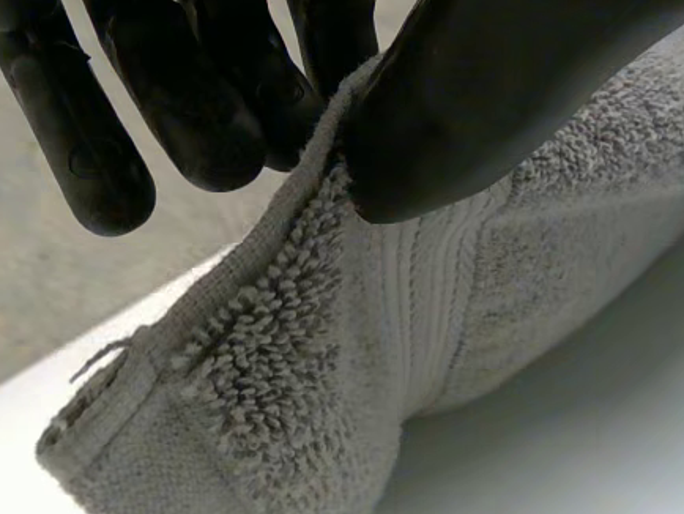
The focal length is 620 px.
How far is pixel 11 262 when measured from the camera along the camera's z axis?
25.10 inches

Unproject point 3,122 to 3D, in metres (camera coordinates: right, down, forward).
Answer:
(-0.352, -0.140, 0.611)

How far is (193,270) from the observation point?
74.2cm

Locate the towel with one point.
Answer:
(309, 391)

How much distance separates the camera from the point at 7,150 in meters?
0.62

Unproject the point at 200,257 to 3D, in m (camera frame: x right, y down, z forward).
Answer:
(-0.173, 0.001, 0.749)

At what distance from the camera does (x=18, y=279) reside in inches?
25.33

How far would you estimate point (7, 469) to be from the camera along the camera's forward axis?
53.6cm

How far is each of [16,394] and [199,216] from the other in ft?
0.91

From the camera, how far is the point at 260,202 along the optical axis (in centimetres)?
78.1

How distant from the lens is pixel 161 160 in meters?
0.70

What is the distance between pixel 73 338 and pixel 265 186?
29.2 centimetres

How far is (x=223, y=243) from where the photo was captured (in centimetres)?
76.2

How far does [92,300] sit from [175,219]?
0.13m
